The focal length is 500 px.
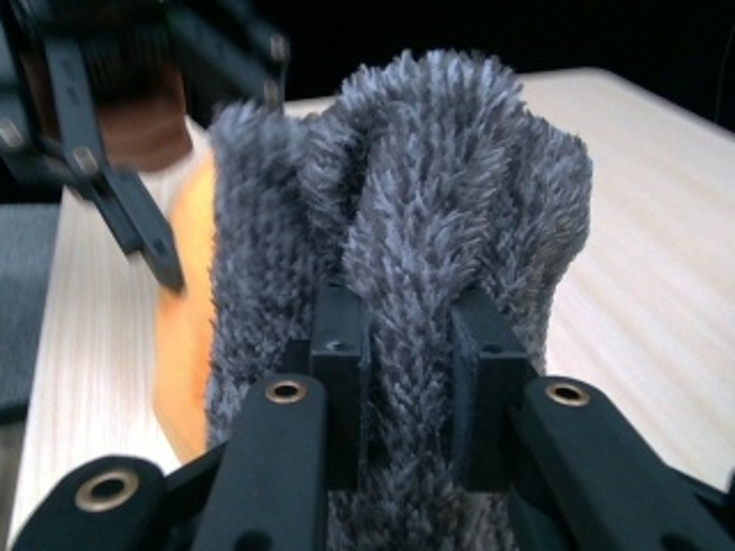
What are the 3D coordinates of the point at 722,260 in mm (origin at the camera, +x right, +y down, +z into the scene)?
(242, -10, 348)

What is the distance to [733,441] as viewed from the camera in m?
0.242

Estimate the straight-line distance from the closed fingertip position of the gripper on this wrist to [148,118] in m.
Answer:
0.146

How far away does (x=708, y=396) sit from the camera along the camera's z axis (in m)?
0.262

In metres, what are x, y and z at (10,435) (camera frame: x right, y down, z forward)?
(-0.258, 0.115, 0.345)

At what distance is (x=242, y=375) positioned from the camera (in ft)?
0.298

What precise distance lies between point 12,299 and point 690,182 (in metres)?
1.416

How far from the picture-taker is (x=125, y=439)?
227 mm

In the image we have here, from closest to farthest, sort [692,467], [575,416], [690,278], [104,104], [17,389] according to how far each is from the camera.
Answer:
[575,416] < [104,104] < [692,467] < [690,278] < [17,389]

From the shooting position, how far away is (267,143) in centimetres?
7.6

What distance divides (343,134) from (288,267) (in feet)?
0.078

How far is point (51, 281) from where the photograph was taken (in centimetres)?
30.4

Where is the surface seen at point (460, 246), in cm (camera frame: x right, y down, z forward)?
(1.5, -0.5, 8.1)

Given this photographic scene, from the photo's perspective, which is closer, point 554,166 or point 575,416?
point 575,416

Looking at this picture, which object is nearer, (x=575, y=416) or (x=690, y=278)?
(x=575, y=416)

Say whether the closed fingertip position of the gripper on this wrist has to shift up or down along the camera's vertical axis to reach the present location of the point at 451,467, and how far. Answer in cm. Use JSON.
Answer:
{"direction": "down", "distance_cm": 2.3}

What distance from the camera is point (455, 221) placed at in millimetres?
80

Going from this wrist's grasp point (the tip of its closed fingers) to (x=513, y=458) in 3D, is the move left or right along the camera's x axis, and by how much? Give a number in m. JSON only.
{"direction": "right", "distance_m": 0.017}

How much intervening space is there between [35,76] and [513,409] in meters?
0.185

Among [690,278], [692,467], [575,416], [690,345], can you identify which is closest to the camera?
[575,416]

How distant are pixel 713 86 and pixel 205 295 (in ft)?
5.538

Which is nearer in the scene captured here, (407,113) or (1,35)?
(407,113)

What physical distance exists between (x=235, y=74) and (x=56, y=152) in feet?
0.217

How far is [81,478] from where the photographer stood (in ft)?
0.180

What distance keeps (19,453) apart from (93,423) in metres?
0.148

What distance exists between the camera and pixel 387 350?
0.268 feet

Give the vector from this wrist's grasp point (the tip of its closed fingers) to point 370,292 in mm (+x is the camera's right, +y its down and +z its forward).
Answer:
(-4, -6, -30)
